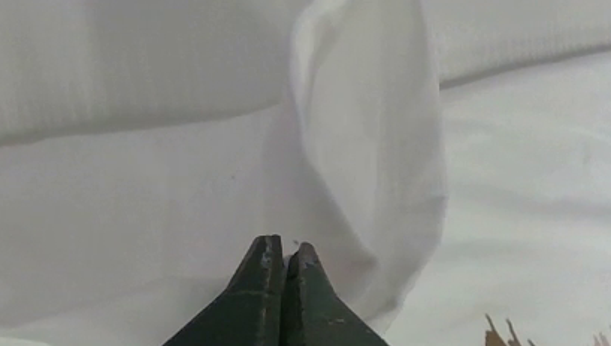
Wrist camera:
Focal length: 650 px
> Guess how far the surface at [215, 29] is from the lens. Round it. Spell it out.
Twenty-five centimetres
> So how far away from us is the surface at [60, 264] in this picture? Round it. Spell it out.
Twenty-five centimetres
> Which sits closer to the camera, the surface at [200, 333] or the surface at [587, 29], in this frame?
The surface at [200, 333]
> Find the real distance, not the image one, between the surface at [566, 127] and the surface at [587, 29]. Round it. Spell it out.
Four centimetres
> Okay, how far behind the surface at [154, 182] does the surface at [563, 90] sit? Round it. Spell it out.
Four centimetres
> What's the distance between the surface at [154, 182] and the surface at [200, 333]? Round it. Spell it out.
Seventeen centimetres
